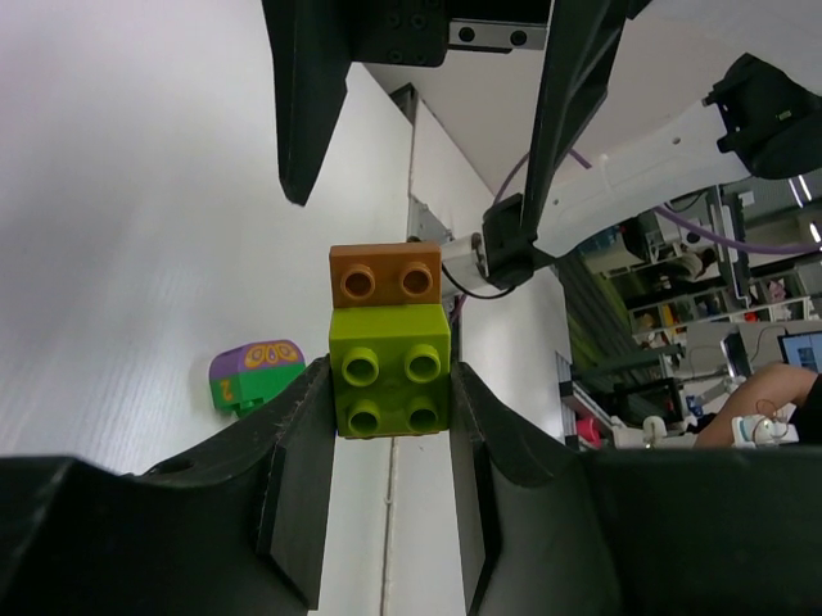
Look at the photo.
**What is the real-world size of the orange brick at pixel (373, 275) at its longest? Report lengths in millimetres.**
31 millimetres or so.

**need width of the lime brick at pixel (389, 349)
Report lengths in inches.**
Around 1.2 inches across.

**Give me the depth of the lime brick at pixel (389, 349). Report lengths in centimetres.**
I'd say 13.1 centimetres.

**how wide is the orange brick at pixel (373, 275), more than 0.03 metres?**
No.

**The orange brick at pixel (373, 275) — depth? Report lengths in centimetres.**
Around 14.3 centimetres.

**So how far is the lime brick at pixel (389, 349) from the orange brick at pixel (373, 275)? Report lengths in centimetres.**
About 2.4 centimetres, straight-line.

